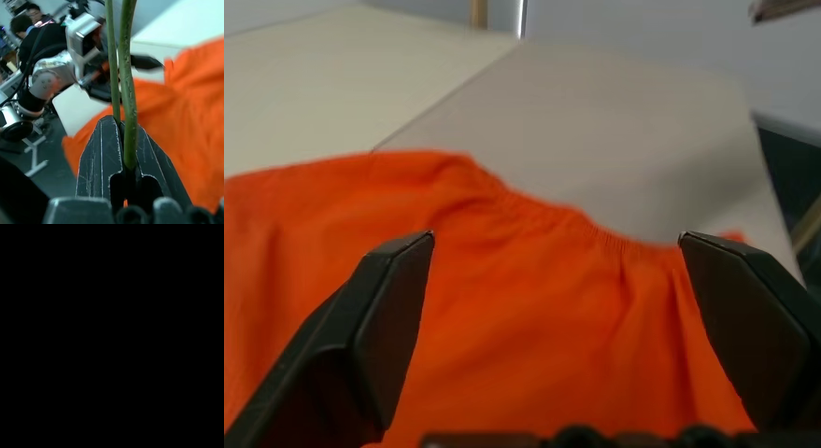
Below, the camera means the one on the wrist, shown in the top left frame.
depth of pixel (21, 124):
0.383 m
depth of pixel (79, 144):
0.404 m
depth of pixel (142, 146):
0.068 m
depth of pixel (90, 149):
0.069 m
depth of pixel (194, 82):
0.356 m
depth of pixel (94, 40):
0.252 m
